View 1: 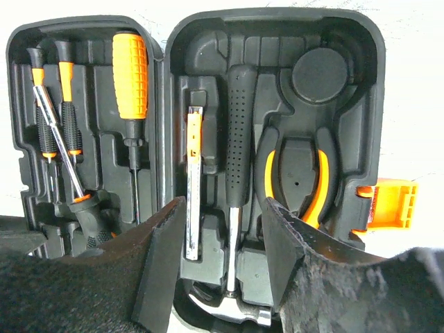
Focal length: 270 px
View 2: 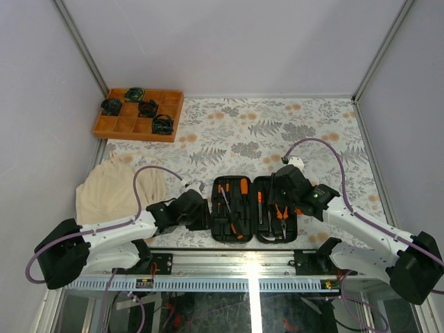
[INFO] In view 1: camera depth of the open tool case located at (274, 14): 16.6 cm
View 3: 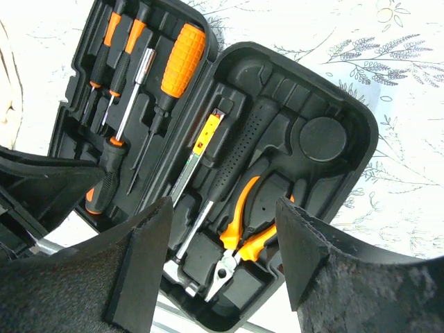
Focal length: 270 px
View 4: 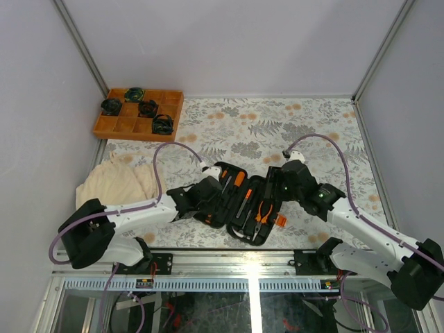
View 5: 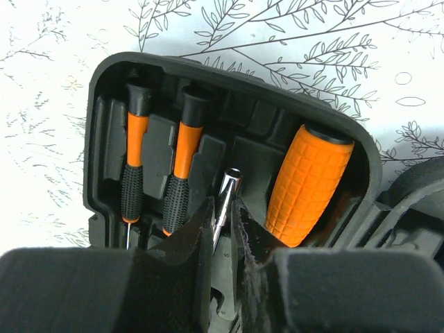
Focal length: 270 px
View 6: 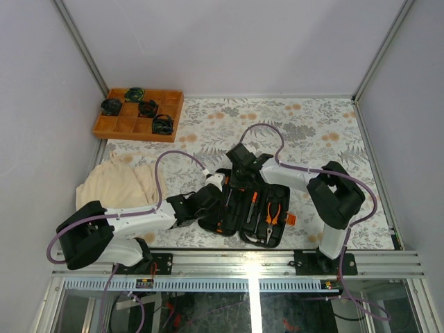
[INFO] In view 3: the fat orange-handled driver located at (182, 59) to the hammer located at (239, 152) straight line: 9.5 cm
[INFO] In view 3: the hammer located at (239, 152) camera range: 23.4 cm
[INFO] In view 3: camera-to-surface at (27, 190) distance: 22.3 cm
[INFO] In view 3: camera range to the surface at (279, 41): 23.2 cm
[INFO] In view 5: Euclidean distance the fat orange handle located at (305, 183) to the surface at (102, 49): 13.6 cm
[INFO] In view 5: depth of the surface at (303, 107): 10.8 cm
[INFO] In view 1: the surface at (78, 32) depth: 21.3 cm
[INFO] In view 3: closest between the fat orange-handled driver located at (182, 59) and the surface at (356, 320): the surface at (356, 320)
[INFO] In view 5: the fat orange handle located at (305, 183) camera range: 11.9 cm
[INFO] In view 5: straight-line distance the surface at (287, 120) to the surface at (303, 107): 1.8 cm
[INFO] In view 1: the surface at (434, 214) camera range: 19.6 cm
